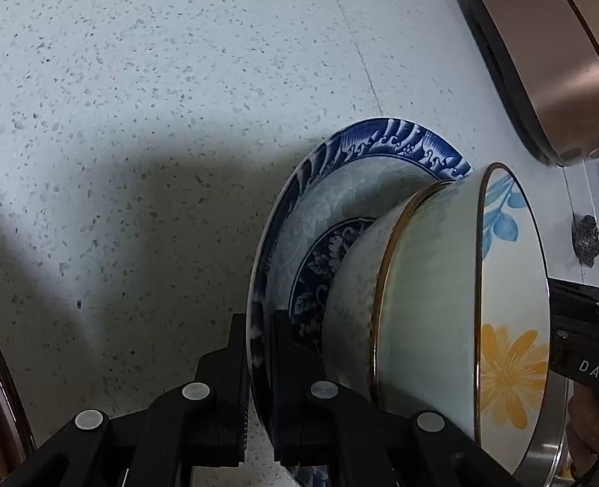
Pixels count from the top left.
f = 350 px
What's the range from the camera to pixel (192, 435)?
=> approx. 6.3 centimeters
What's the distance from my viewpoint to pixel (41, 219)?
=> approx. 9.4 centimeters
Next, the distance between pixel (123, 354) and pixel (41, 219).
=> approx. 5.5 centimeters
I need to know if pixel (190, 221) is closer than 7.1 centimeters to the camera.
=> no
